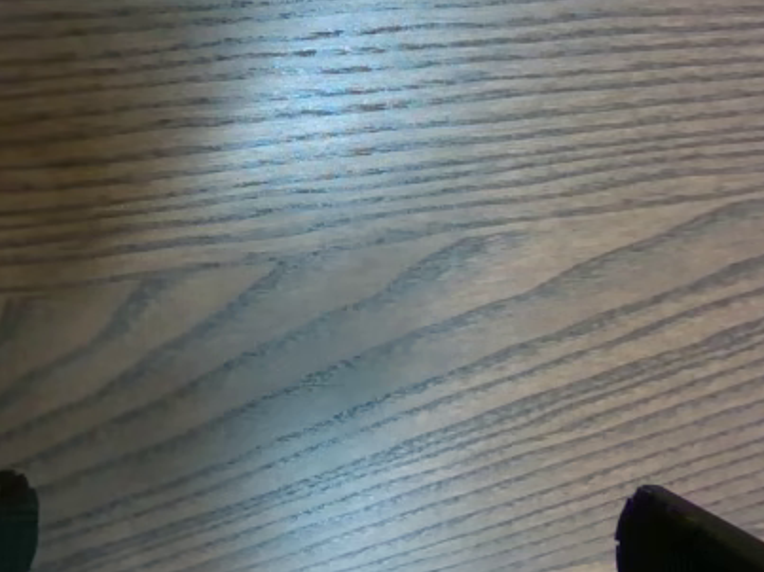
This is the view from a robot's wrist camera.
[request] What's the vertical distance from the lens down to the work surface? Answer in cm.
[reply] 15.0 centimetres.
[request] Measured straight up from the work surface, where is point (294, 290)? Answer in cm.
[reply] 0.0 centimetres.
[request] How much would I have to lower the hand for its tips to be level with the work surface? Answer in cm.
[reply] 7.1 centimetres.
